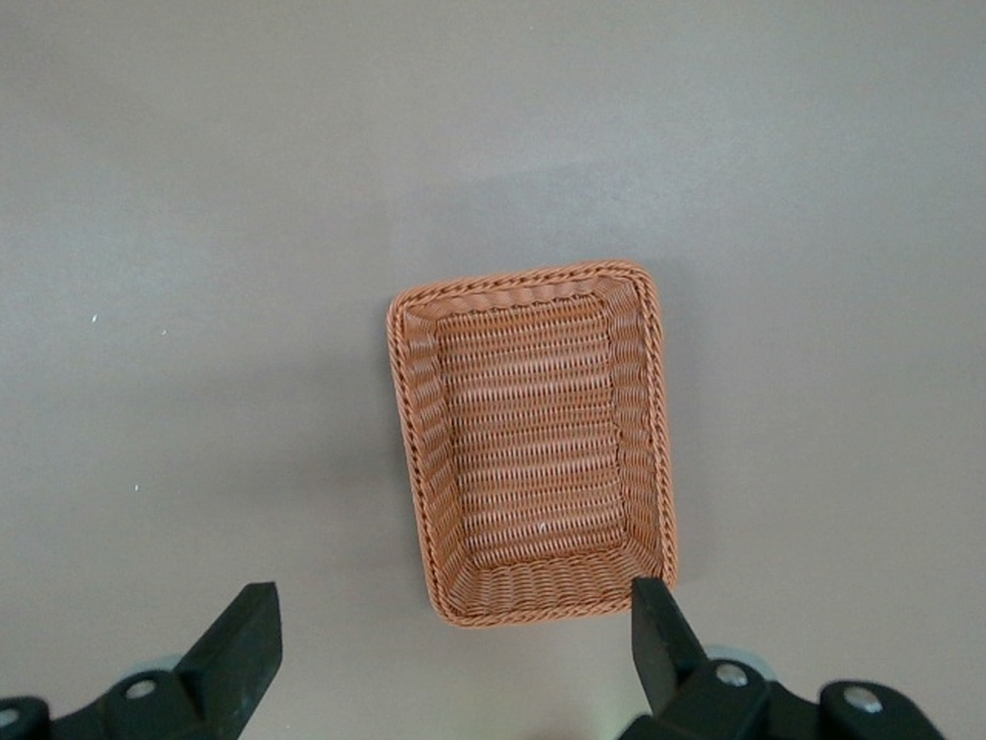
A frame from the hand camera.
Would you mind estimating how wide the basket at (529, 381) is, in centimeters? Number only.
24.2

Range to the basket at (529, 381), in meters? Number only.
0.599

